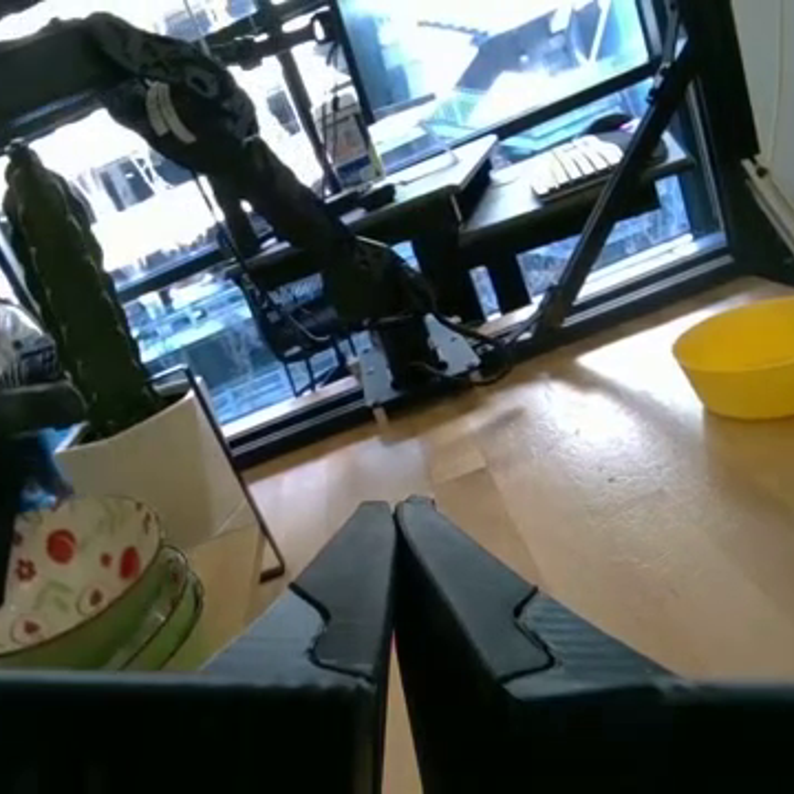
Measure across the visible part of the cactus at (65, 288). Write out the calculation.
Actual size ≈ 5.8 cm
Edge pixels: (37, 300), (106, 272)
Apparent size = √((106 − 37)² + (300 − 272)²) = 74 px
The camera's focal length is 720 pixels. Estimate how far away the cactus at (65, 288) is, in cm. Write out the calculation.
Depth = focal length × actual size / apparent size = 720 × 5.8 / 74 = 56.4 cm
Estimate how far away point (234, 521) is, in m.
0.570
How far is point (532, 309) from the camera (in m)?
0.813
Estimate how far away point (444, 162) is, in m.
1.440
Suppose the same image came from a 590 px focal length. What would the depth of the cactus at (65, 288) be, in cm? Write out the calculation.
Depth = focal length × actual size / apparent size = 590 × 5.8 / 74 = 46.2 cm
